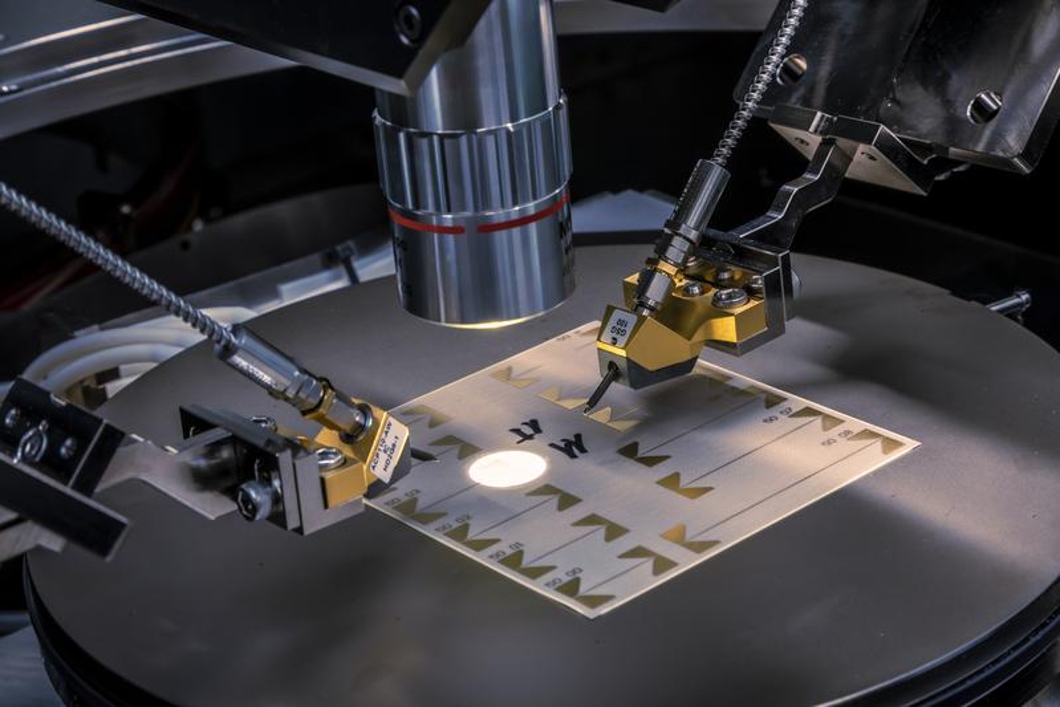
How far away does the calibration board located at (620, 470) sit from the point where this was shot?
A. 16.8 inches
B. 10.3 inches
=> A.
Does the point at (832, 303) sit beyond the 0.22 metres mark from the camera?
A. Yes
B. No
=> A.
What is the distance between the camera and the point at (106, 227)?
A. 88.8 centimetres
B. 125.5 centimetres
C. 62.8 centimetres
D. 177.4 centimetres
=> C.
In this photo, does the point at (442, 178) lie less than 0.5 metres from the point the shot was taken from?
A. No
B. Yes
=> B.
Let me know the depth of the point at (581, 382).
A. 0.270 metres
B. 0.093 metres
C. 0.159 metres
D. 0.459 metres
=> D.
